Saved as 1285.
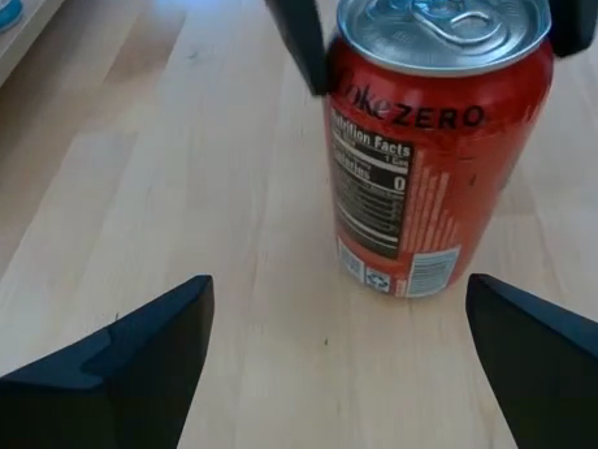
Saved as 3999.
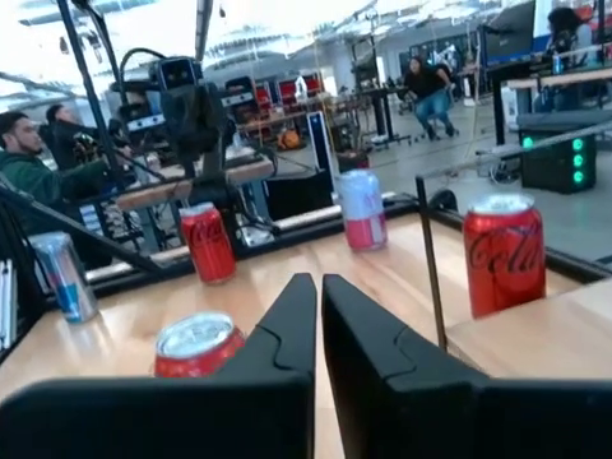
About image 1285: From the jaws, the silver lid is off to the right as seen in the photo.
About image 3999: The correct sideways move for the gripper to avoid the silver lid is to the right.
